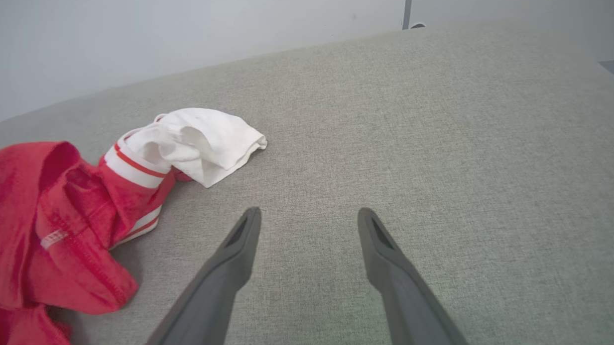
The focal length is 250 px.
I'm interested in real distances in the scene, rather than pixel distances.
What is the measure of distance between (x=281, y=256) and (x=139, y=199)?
11.4 cm

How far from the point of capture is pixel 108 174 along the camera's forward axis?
6.60 inches

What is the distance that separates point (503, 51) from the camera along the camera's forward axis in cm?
29.0

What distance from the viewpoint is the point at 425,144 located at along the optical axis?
0.711ft

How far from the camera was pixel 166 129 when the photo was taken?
17.9cm

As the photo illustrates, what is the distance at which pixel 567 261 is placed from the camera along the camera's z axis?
0.153m

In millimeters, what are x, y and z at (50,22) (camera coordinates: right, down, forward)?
(-520, -305, 462)

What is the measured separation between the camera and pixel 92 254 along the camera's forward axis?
0.532 feet

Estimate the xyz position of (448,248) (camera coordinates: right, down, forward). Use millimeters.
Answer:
(97, 52, 168)

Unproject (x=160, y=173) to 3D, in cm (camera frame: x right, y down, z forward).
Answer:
(-11.2, 0.1, 18.7)

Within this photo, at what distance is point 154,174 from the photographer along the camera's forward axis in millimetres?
183

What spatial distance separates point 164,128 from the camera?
0.589 feet

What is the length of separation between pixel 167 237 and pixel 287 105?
174mm

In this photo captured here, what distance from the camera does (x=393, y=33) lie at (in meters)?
0.352

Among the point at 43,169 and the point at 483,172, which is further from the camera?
the point at 483,172

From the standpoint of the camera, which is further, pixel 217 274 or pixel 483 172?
pixel 483 172

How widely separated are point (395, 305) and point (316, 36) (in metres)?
0.580

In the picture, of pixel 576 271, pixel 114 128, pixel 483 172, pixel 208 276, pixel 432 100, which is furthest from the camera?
pixel 114 128

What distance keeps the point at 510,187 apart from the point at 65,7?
0.757 m

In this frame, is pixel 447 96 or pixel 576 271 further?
pixel 447 96

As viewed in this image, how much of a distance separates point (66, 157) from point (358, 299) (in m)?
0.221

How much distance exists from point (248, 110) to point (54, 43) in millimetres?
564

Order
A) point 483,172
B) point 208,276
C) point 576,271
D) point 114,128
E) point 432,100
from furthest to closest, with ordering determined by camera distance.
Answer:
point 114,128
point 432,100
point 483,172
point 576,271
point 208,276
